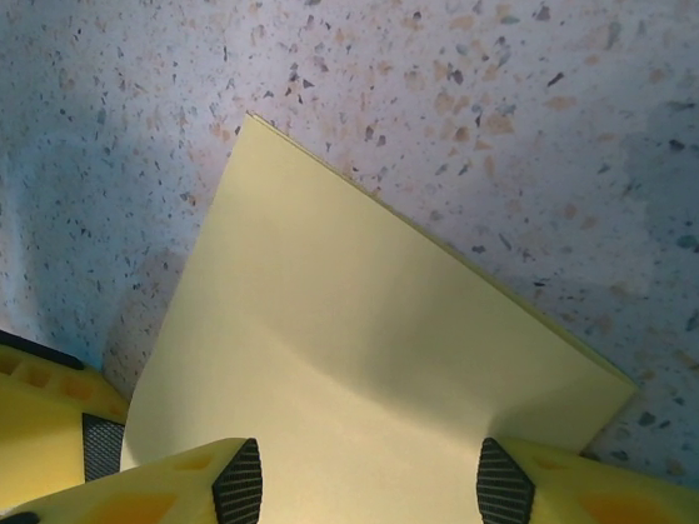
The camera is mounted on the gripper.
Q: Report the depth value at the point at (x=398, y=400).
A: Somewhere near 3.9 inches.
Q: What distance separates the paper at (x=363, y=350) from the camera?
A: Looks like 4.1 inches.
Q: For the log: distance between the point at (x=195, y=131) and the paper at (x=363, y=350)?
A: approx 2.7 inches
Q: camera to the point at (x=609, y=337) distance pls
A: Roughly 3.0 inches.
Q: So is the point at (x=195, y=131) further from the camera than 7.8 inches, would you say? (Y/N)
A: N
